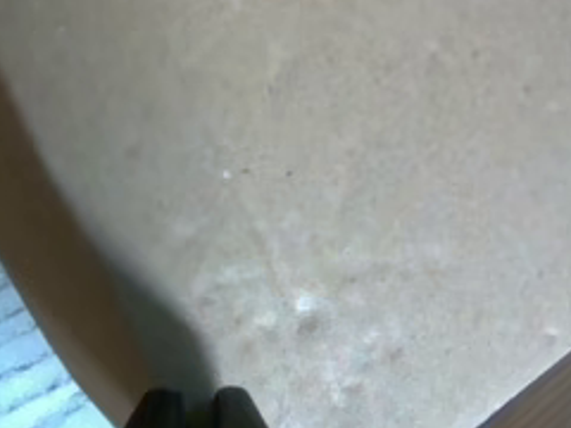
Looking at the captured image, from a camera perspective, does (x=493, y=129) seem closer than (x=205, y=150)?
No

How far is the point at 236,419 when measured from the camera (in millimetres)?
83

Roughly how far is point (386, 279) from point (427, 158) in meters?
0.019

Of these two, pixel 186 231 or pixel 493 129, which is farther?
pixel 493 129

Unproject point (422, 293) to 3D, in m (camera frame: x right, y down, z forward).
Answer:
(0.019, 0.011, 0.116)

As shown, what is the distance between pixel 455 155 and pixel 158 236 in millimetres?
48

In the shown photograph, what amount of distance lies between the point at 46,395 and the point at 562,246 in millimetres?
146

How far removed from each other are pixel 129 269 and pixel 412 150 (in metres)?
0.045

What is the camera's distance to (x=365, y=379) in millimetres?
112

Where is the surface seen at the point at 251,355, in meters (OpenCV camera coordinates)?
(-0.005, 0.018, 0.103)

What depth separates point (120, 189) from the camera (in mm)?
93

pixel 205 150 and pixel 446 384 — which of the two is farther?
pixel 446 384

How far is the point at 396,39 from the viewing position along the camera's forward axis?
11.2 cm

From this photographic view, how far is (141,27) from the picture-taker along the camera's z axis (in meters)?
0.092

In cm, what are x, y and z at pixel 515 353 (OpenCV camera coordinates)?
(3.5, 2.1, 12.7)

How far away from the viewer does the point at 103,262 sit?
9.3 centimetres

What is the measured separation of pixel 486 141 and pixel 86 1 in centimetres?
6.4

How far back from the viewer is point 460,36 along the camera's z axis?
11.7cm

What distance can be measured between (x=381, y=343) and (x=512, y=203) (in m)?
0.031

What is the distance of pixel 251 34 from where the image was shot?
10.0cm

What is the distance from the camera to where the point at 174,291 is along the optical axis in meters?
0.097
